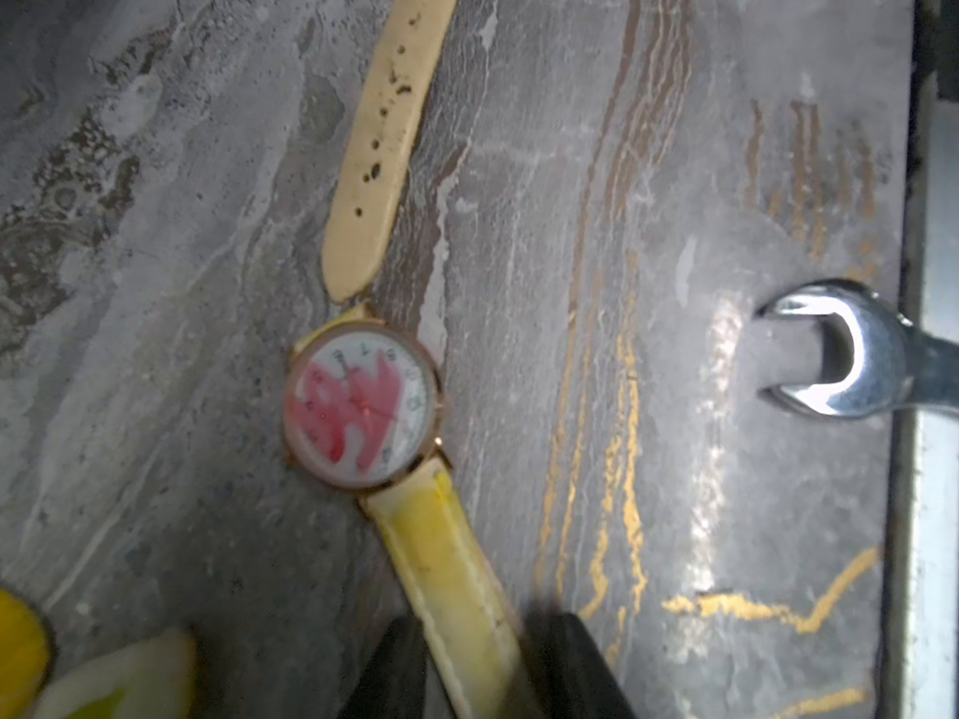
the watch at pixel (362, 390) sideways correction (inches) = left 1.0
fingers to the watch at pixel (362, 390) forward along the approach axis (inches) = 1.1
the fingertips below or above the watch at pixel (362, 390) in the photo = below
